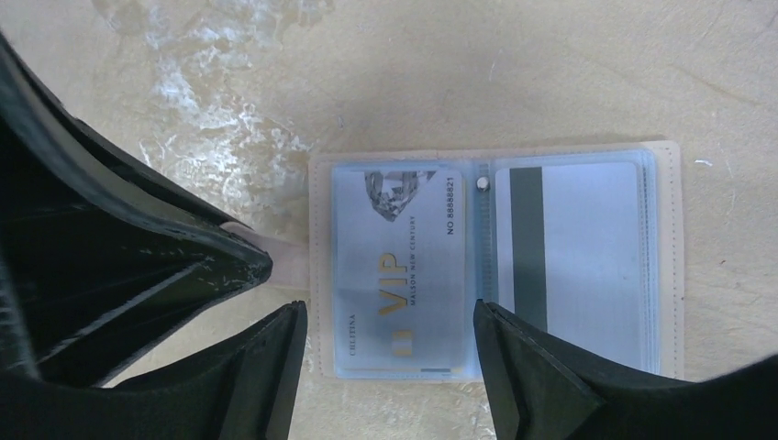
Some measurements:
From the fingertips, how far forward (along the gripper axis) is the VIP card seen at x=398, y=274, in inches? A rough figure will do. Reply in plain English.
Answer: In the pointing direction, the distance still to close between the jaws and the VIP card seen at x=398, y=274 is 1 in.
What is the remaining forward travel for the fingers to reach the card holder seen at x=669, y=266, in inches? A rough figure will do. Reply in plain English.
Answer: The along-axis distance from the fingertips to the card holder seen at x=669, y=266 works out to 1 in.
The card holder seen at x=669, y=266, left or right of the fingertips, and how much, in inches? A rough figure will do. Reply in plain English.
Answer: The side-to-side move that centers the gripper on the card holder seen at x=669, y=266 is 5 in to the right.
